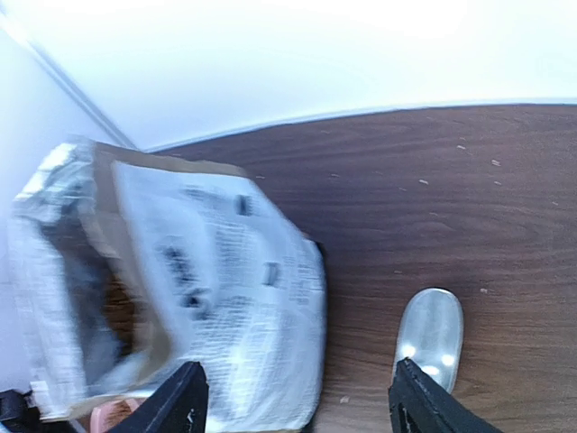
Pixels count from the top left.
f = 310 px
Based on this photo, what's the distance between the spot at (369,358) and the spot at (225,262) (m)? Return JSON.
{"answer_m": 0.215}
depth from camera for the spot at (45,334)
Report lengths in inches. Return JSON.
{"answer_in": 5.6}
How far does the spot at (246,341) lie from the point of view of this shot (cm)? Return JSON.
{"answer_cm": 18.3}
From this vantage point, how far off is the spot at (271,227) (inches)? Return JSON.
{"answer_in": 9.6}
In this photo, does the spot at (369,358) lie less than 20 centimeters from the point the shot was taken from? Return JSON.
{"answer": false}
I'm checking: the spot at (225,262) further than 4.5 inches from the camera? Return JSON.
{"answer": true}
